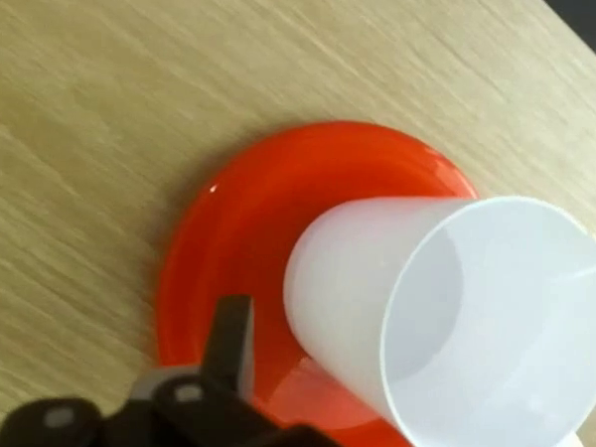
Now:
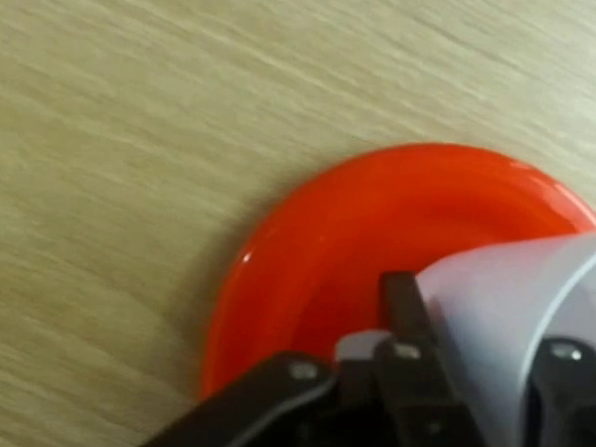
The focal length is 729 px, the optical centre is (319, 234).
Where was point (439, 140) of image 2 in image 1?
[433, 135]
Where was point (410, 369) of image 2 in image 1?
on the gripper
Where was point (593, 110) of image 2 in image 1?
[547, 136]
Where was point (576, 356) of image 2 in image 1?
on the gripper
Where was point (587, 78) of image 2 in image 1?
[548, 110]
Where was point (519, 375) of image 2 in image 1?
moved
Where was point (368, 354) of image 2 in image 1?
on the gripper
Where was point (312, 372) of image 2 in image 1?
on the gripper
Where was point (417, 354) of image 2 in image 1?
on the gripper
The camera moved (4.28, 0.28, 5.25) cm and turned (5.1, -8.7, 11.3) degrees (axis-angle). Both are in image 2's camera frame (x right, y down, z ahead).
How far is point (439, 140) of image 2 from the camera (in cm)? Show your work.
In image 1: (433, 135)
Lens distortion: small
With the camera's turn undone = (433, 135) rotated by (-5.1, 8.7, -11.3) degrees = (532, 166)
Parallax in x = 532 - 439 = 93 px
Pixels from centre = 532 - 319 = 213 px
Depth = (focal length * move right - pixels from centre * move ahead) / parallax = (729 * 4.28 - 213 * 5.25) / 93 = (3120.12 - 1118.25) / 93 = 2001.87 / 93 = 21.5 cm
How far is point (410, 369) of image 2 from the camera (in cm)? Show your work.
In image 1: it moves with the camera, so can't triangulate
Depth ~ 12.1 cm
